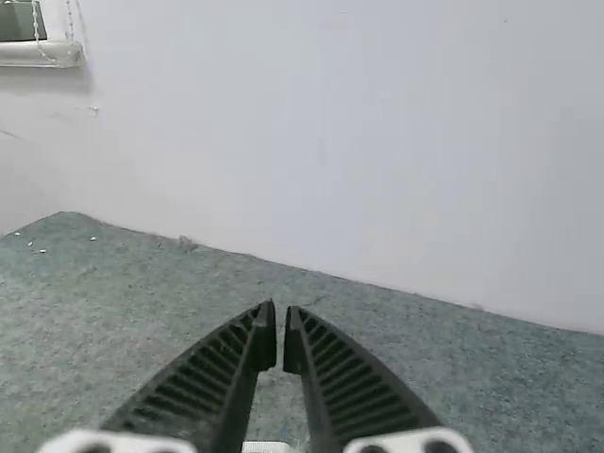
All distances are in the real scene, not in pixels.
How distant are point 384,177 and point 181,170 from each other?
0.26 m

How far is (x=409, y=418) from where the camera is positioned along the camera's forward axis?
0.08 meters

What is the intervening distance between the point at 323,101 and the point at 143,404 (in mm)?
407

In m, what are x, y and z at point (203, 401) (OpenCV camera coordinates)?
(-0.021, 0.034, 0.084)

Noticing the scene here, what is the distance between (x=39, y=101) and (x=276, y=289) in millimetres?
439

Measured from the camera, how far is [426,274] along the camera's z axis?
48.2 cm

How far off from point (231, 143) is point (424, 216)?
9.43 inches

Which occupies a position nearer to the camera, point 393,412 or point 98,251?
point 393,412

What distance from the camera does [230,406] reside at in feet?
0.28

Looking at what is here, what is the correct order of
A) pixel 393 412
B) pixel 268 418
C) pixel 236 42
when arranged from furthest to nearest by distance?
1. pixel 236 42
2. pixel 268 418
3. pixel 393 412

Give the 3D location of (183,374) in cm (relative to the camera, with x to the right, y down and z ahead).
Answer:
(-2.7, 3.2, 9.2)

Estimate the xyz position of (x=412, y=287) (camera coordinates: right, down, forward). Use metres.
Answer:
(0.118, 0.070, 0.492)

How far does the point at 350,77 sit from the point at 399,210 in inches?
5.92

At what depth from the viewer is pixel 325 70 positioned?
43.6 centimetres

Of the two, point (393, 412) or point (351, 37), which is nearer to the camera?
point (393, 412)

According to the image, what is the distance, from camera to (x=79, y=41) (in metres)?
0.54

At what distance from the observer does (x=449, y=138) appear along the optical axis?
0.42 m

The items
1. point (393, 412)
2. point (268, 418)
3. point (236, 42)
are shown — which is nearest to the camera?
point (393, 412)

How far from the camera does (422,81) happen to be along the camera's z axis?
1.335 feet

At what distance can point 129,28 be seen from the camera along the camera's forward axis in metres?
0.50

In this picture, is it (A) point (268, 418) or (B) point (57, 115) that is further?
(B) point (57, 115)

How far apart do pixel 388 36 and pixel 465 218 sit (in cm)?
19.8

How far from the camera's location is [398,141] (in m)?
0.44
